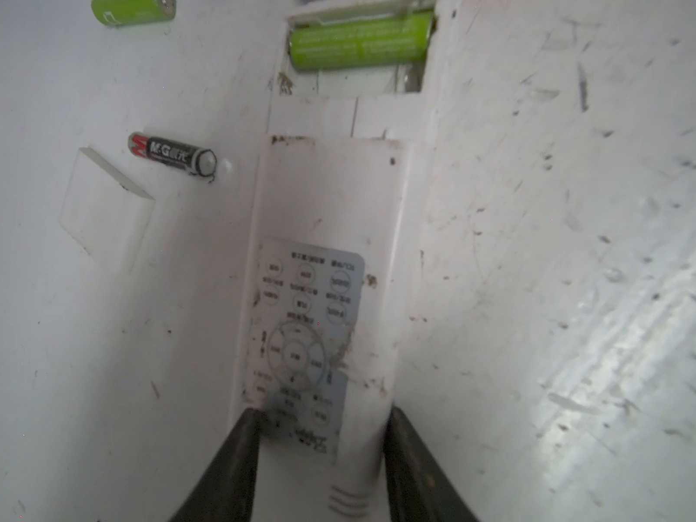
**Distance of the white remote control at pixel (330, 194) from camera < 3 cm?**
No

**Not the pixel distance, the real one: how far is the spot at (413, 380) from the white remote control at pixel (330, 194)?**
6.1 cm

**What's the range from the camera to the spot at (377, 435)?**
8.5 cm

